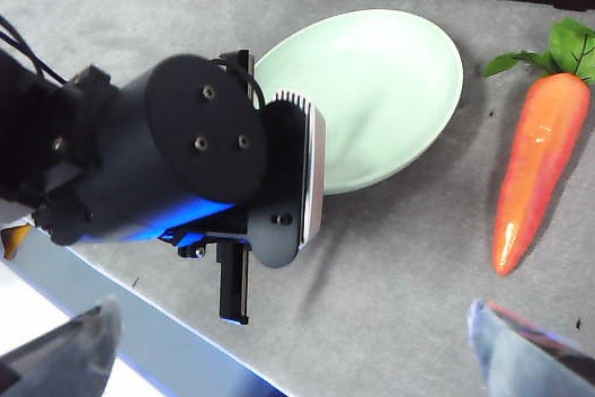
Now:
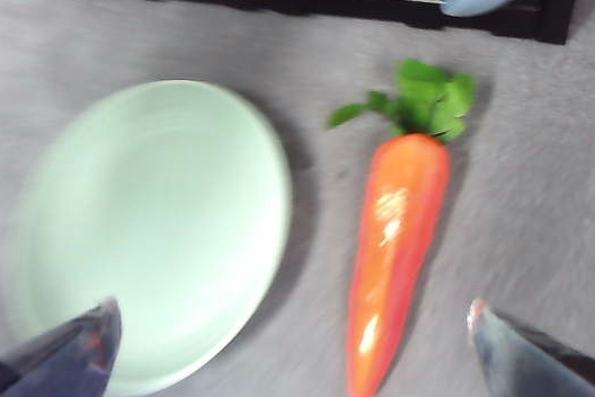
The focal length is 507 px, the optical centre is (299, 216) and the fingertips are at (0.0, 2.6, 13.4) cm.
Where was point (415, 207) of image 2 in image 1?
[561, 126]
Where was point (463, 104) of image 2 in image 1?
out of view
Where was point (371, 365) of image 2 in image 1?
[513, 245]
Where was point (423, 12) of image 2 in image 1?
out of view
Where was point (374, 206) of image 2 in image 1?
[526, 125]
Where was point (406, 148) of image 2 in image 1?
[557, 82]
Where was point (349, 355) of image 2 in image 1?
[494, 237]
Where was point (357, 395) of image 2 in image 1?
[500, 266]
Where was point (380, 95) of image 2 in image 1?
[530, 53]
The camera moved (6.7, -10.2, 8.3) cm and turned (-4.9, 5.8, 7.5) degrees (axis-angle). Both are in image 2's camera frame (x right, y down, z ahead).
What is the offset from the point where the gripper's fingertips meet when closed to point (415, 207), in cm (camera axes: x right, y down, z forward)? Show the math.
Match in image 1: (561, 126)
Lens distortion: small
With the camera's turn undone = (561, 126) rotated by (4.9, -5.8, -7.5) degrees = (488, 56)
Parallax in y = 56 - 207 = -151 px
Pixels from centre = 56 - 216 = -160 px
Depth = (focal length × move down - pixels from centre × move ahead) / parallax = (507 × (-10.2) - (-160) × 8.3) / (-151) = (-5171.4 - (-1328)) / (-151) = -3843.4 / (-151) = 25.5 cm
Right of the camera = (x - centre x) × depth / focal length = (415 - 299) × 25.5 / 507 = 5.8 cm
Down from the camera = (y - centre y) × depth / focal length = (207 - 216) × 25.5 / 507 = -0.5 cm
From the fingertips = (right, down, depth) - fingertips = (5.8, -0.5, 25.5) - (0.0, 2.6, 13.4) = (5.8, -3.1, 12.1) cm
If I closed now, would that point be between the fingertips? no
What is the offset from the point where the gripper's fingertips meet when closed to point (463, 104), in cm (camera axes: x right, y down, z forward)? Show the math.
Match in image 1: out of view, so can't triangulate
Depth by eye ≈ 27.0 cm
Right of the camera = (x - centre x) × depth / focal length = (463 - 299) × 27.0 / 507 = 8.7 cm
Down from the camera = (y - centre y) × depth / focal length = (104 - 216) × 27.0 / 507 = -6.0 cm
From the fingertips = (right, down, depth) - fingertips = (8.7, -6.0, 27.0) - (0.0, 2.6, 13.4) = (8.7, -8.6, 13.6) cm
If I closed now, would that point be between the fingertips? no
